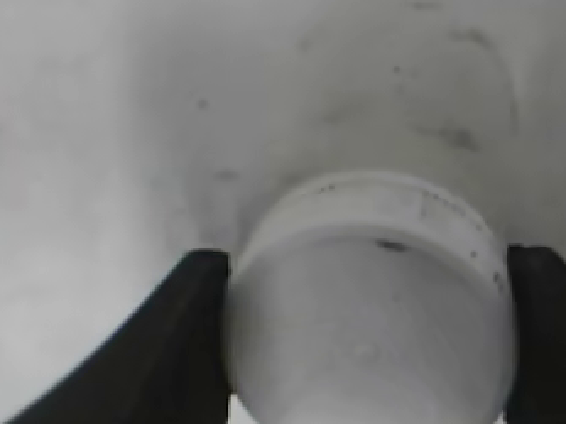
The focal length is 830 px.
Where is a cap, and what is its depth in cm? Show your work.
Pixel: (370, 345)
Edges: (227, 321), (512, 321)
Size in pixels = 512 - 227 = 285 px
Physical size: about 3.6 cm
Depth = focal length * physical size / size in pixels = 830 * 3.6 / 285 = 10.5 cm
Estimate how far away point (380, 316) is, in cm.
10.2
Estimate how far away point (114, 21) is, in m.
0.11
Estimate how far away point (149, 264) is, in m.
0.12
